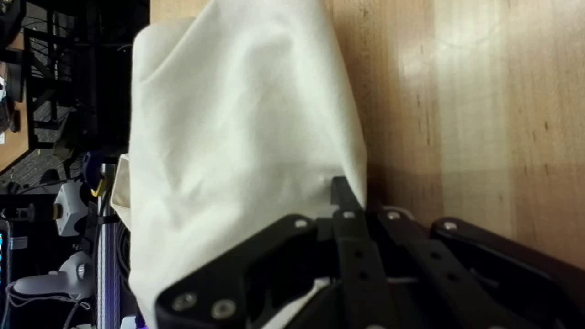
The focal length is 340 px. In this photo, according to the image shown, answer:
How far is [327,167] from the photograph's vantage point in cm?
16.5

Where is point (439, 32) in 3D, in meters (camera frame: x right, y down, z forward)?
(0.067, -0.060, 0.154)

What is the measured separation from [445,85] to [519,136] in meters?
0.037

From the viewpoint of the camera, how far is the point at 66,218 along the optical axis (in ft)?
2.320

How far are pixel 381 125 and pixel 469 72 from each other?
0.146 feet

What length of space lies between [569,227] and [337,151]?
0.298 feet

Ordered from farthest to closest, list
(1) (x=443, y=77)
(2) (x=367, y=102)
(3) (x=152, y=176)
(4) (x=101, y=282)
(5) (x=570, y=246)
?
(4) (x=101, y=282)
(3) (x=152, y=176)
(2) (x=367, y=102)
(1) (x=443, y=77)
(5) (x=570, y=246)

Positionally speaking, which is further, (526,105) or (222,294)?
(526,105)

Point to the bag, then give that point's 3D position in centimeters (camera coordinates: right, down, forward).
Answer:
(237, 119), at (-2.9, -2.4, 17.7)

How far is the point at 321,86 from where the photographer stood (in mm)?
155

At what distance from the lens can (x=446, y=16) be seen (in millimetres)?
152

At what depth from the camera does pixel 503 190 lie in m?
0.136

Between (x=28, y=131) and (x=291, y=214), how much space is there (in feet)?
7.815

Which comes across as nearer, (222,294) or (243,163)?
(222,294)

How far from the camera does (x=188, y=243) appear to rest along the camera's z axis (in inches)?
7.05

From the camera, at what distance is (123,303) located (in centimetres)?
53.4

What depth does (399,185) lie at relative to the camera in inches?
6.41

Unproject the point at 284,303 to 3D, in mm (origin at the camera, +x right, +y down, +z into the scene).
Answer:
(-3, 47, 113)
